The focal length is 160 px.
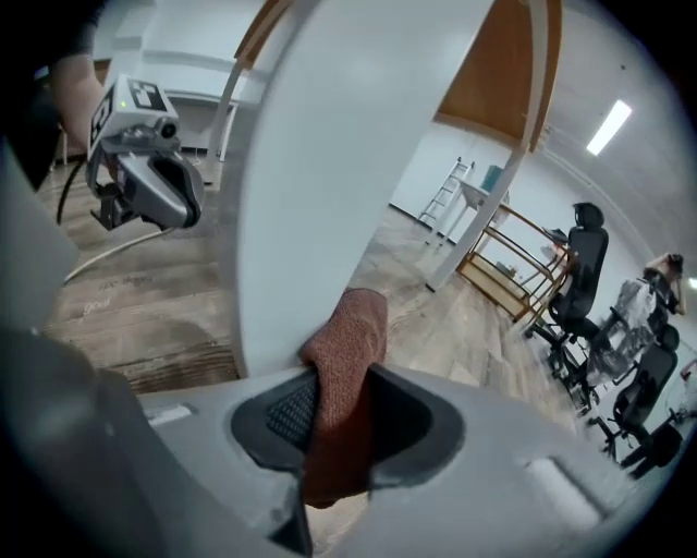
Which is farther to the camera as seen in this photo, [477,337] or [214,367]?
[477,337]

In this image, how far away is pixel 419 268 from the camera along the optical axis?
85.2 cm

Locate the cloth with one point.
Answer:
[343, 361]

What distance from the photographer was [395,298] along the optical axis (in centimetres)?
50.3

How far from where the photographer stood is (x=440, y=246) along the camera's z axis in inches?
82.32

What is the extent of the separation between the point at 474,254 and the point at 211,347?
1754mm

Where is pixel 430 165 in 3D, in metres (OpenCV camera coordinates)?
(1.947, -2.802, 3.279)

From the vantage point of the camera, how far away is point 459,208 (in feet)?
10.110

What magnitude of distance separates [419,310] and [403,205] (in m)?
4.124

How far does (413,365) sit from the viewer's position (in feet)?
1.014

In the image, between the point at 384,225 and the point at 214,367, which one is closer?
the point at 214,367

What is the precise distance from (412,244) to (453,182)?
314.4cm

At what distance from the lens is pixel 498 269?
1176mm

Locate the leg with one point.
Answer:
(337,162)

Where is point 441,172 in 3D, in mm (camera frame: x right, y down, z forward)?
(2131, -2522, 3153)

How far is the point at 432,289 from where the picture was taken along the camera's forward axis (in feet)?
2.162

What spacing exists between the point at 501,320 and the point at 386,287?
93.1 cm

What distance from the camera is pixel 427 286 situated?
68.1cm

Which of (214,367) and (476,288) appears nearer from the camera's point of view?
(214,367)
